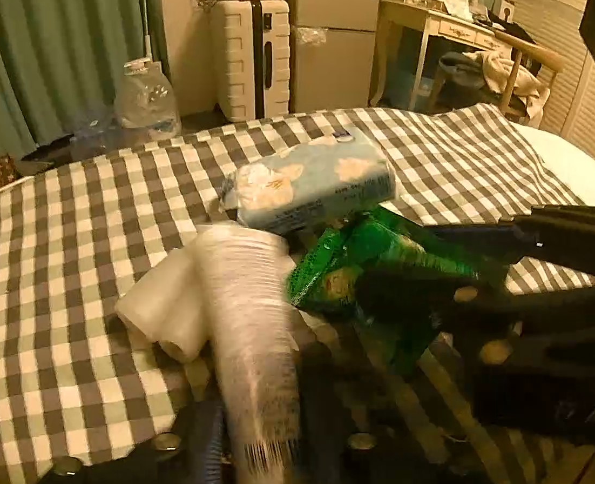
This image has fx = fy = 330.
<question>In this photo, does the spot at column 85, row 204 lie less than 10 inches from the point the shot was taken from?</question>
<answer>Yep.</answer>
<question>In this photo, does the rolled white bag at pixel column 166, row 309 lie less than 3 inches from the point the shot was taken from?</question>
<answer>Nope.</answer>
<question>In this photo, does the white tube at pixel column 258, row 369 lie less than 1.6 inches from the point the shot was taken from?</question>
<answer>Nope.</answer>
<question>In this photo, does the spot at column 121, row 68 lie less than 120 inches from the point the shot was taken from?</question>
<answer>Yep.</answer>
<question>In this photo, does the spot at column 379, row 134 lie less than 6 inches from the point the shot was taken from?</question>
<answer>Nope.</answer>
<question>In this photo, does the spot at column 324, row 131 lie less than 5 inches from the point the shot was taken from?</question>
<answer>Nope.</answer>
